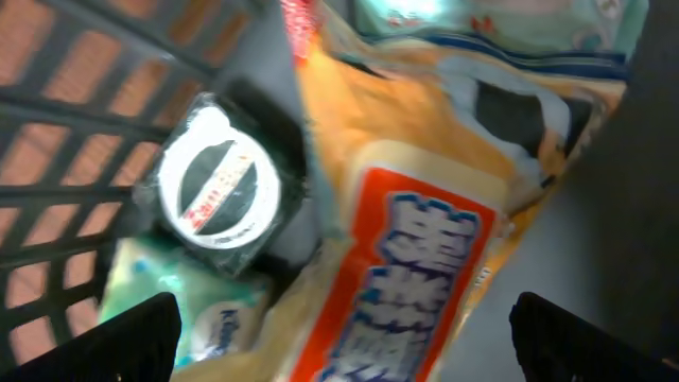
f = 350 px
The gripper should point straight at the yellow-orange packet near (424, 224). How far must it move in each in-plane direction? Right: 2.1 cm / up: 2.9 cm.
